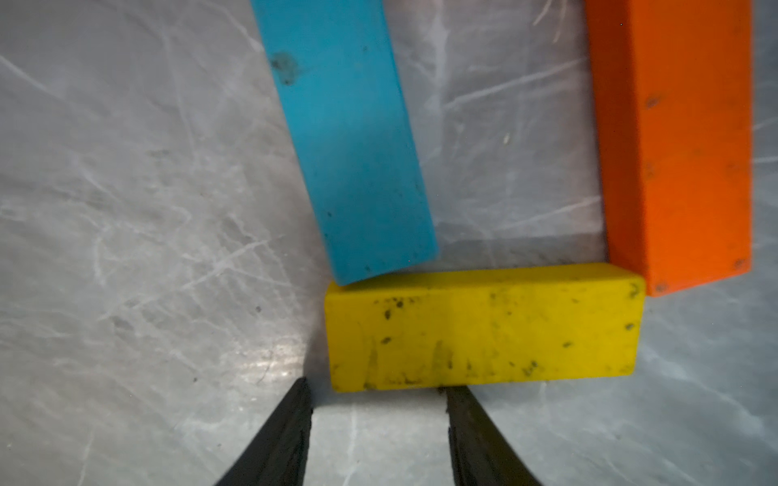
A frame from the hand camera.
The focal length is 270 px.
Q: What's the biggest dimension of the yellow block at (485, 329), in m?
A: 0.091 m
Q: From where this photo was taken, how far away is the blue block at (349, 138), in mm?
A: 68 mm
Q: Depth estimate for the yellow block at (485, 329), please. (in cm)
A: 7.8 cm
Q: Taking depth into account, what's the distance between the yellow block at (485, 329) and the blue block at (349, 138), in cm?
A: 6.1 cm
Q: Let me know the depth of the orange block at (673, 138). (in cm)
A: 7.1 cm
